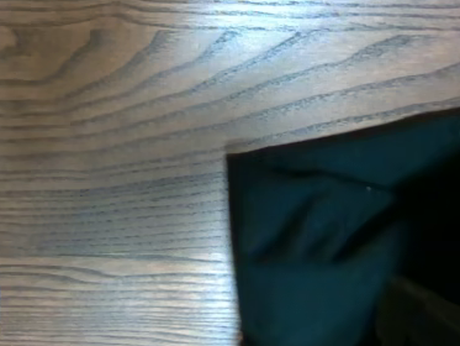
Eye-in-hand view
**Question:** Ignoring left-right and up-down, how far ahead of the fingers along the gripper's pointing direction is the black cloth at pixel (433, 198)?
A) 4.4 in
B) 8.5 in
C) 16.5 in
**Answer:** A) 4.4 in

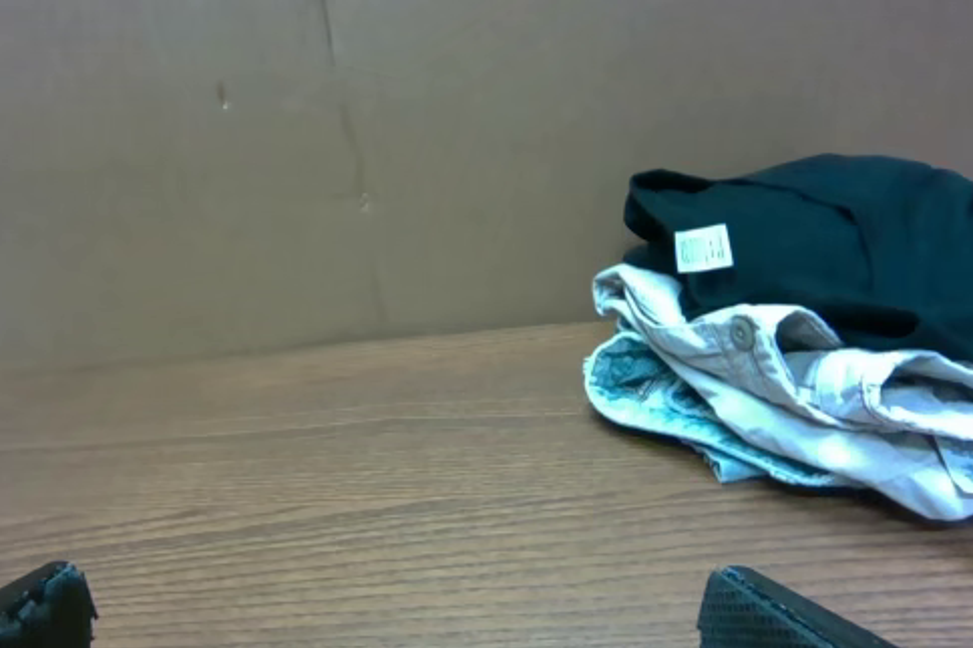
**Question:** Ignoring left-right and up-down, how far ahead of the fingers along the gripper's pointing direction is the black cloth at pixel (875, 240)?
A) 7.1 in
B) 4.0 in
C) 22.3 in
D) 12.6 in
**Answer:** D) 12.6 in

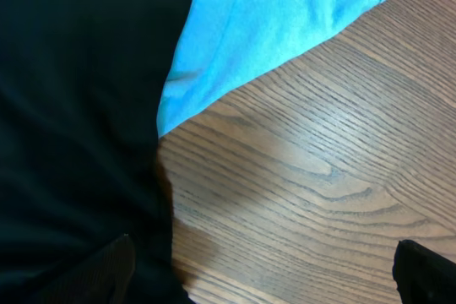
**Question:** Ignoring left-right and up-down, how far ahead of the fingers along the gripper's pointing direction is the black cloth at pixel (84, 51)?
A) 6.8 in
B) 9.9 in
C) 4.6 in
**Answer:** C) 4.6 in

